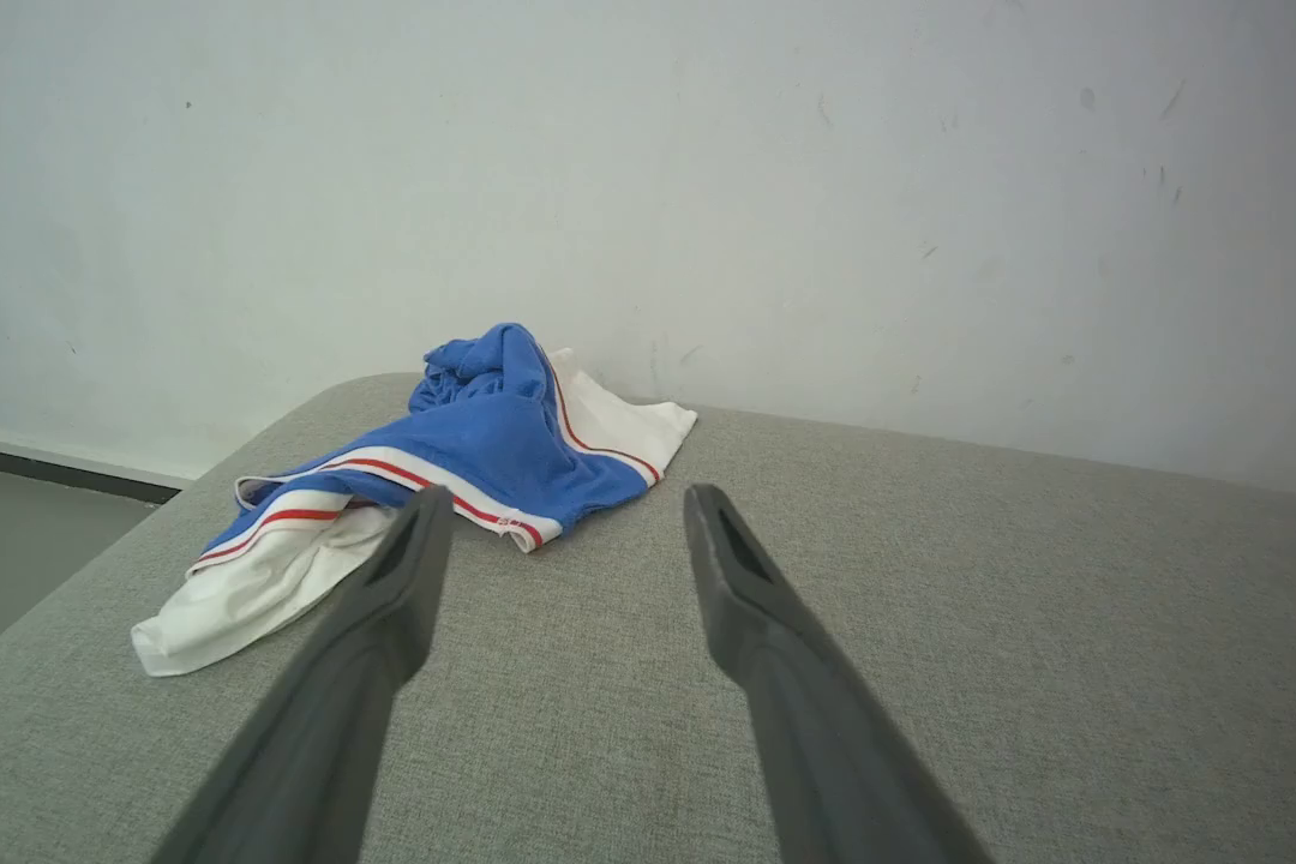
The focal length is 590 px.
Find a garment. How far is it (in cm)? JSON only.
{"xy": [541, 451], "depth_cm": 34.0}
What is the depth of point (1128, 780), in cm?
21.6
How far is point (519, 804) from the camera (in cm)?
21.1
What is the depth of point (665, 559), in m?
0.313
